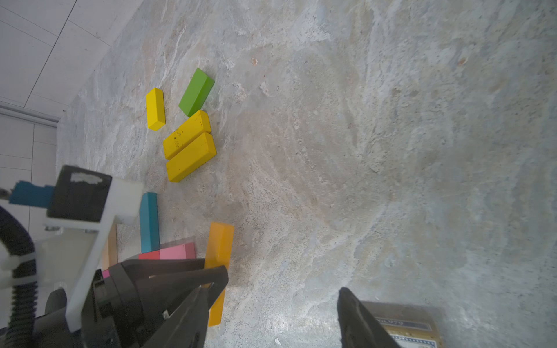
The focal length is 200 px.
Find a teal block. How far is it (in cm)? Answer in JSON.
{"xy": [148, 208], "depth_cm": 31.8}
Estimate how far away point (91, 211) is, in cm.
12.6
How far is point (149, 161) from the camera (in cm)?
35.5
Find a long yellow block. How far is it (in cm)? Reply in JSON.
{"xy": [221, 232], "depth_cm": 19.4}
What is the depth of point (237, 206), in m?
0.244
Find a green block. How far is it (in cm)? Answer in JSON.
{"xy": [200, 86], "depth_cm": 27.4}
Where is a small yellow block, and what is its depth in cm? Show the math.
Location: (155, 102)
Opposite edges: (153, 88), (157, 129)
Span in the image = √((157 − 153)² + (129 − 88)²) = 41 px
Actual span ≈ 6.7 cm
Depth = focal length × actual span / span in the image = 200 × 6.7 / 41 = 32.7 cm
